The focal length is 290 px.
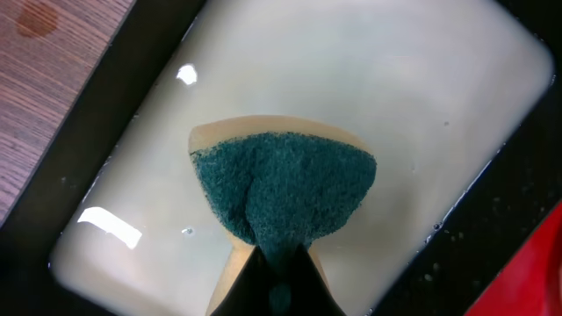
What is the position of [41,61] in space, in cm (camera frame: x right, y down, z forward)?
(-12.0, -4.9, 14.1)

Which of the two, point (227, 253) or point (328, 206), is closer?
point (328, 206)

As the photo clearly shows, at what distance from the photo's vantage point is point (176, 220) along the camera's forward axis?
155mm

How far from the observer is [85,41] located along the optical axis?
14.1 centimetres

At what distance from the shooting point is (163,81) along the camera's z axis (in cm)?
14.2

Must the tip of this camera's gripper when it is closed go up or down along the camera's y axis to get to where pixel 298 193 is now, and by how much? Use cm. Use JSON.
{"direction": "up", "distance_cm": 2.3}

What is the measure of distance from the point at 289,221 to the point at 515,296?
0.587ft

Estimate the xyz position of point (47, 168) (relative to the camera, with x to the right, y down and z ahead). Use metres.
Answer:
(-0.092, 0.004, 0.111)

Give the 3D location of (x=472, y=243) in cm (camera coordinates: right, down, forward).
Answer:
(9.7, 4.3, 14.3)

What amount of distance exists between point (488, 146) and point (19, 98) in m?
0.250

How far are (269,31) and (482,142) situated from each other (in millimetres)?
131

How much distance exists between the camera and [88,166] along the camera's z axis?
135 millimetres

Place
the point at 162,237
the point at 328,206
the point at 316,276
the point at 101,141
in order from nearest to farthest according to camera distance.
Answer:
the point at 316,276
the point at 328,206
the point at 101,141
the point at 162,237

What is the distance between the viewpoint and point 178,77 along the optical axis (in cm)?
14.2

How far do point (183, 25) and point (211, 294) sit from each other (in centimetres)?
14.4

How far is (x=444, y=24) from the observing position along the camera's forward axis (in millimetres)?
146

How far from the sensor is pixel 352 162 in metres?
0.097

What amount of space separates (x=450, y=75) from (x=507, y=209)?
0.074m

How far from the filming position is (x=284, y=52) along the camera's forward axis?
14.4cm

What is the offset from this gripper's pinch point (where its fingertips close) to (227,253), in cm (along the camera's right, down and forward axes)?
(-2.9, 1.9, 6.4)

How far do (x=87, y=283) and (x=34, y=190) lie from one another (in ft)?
0.235

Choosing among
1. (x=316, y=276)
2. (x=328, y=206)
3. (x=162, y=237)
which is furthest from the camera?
(x=162, y=237)

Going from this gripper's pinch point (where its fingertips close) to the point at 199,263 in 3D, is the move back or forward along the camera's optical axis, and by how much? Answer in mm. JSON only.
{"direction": "forward", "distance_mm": 64}

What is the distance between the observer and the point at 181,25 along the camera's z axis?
132 mm

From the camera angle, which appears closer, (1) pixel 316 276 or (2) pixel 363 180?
(1) pixel 316 276

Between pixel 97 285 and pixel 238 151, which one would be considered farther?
pixel 97 285

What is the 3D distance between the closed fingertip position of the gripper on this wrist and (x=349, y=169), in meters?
0.038
